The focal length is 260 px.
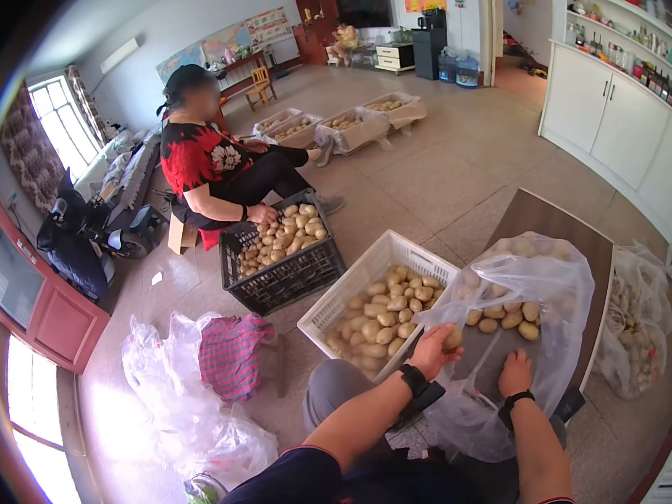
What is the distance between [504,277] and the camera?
22.51 inches

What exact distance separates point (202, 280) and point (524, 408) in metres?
1.62

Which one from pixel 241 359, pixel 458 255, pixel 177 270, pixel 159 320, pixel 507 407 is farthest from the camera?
pixel 177 270

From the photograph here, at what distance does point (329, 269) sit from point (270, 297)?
291 mm

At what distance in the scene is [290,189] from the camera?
47.16 inches

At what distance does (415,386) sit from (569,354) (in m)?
0.45

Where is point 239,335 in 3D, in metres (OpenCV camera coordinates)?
(-0.355, 0.294, 0.856)

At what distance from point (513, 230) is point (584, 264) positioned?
35.0cm

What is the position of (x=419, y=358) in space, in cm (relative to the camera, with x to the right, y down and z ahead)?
(16.2, 21.2, 46.5)

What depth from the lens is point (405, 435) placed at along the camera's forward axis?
730 mm

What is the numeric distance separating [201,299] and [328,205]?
91.9 centimetres

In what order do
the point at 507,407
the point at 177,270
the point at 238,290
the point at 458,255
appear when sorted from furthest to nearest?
the point at 177,270
the point at 458,255
the point at 238,290
the point at 507,407

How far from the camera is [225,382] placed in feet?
2.57

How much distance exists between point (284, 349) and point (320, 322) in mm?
274

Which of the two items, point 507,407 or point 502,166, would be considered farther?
point 502,166

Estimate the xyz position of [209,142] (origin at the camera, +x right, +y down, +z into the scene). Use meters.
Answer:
(-0.525, -0.444, 0.898)

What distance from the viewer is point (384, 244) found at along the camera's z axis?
96.8cm

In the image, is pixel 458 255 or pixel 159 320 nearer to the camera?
pixel 458 255

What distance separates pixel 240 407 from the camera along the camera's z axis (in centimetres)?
89.6

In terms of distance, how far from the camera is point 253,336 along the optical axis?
0.84 meters

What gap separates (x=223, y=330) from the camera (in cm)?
90.0

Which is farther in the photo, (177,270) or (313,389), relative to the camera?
(177,270)

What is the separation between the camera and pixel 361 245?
1312mm
